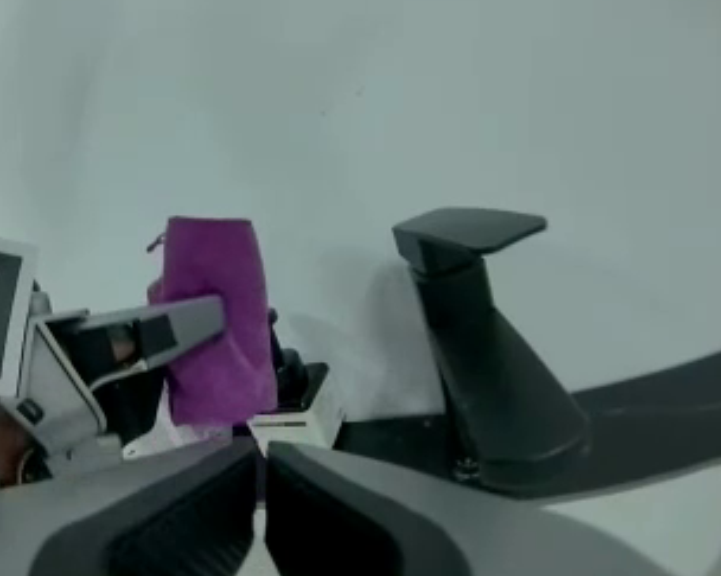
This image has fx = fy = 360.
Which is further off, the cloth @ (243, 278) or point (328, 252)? Point (328, 252).
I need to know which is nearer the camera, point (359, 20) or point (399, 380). Point (359, 20).
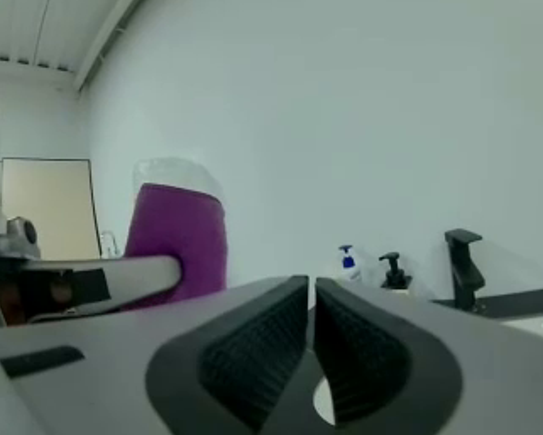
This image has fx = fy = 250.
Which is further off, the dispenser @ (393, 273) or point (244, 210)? Point (244, 210).
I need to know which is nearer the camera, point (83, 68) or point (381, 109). Point (381, 109).
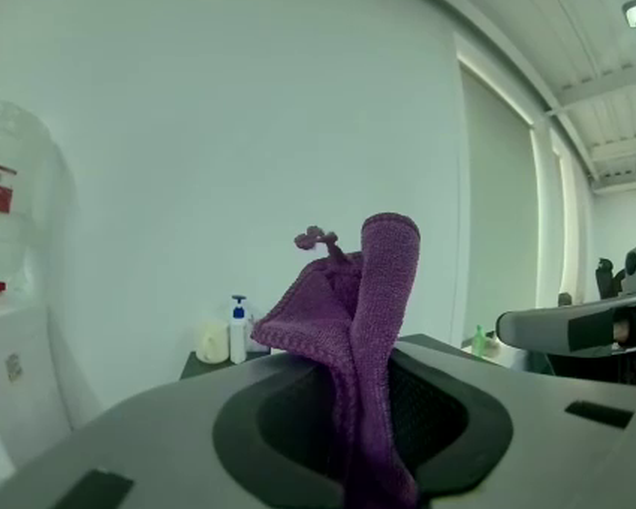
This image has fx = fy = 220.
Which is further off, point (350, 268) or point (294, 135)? Point (294, 135).
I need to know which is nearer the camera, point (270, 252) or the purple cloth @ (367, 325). The purple cloth @ (367, 325).
